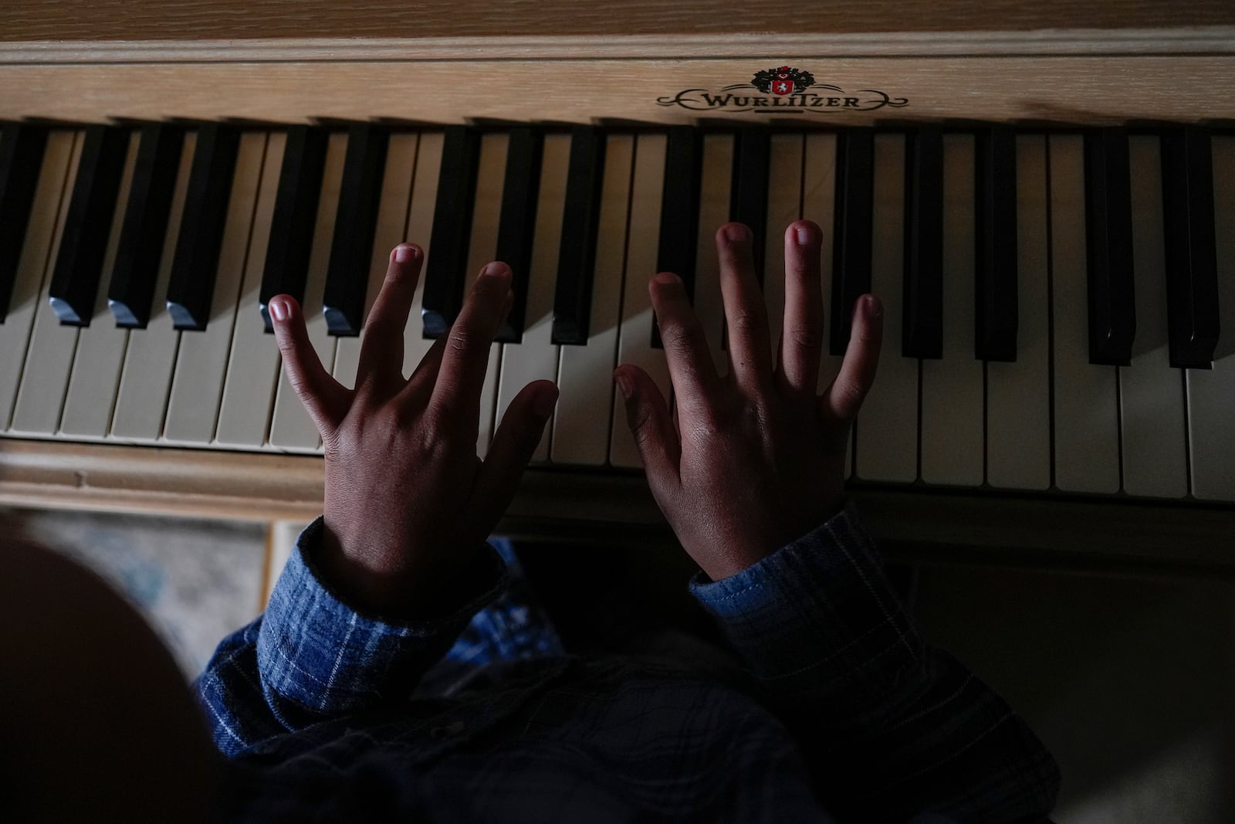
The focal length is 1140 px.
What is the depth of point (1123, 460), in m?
0.40
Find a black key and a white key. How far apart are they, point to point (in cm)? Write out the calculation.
Black key: pixel (1191, 247), depth: about 40.2 cm
White key: pixel (1152, 350), depth: about 40.5 cm
Offset across the image: about 3.8 cm
Depth offset = 40.5 - 40.2 = 0.3 cm
Distance = sqrt(offset across the image^2 + depth offset^2) = sqrt(3.8^2 + 0.3^2) = 3.8 cm
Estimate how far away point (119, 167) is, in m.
0.46
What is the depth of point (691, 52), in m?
0.40
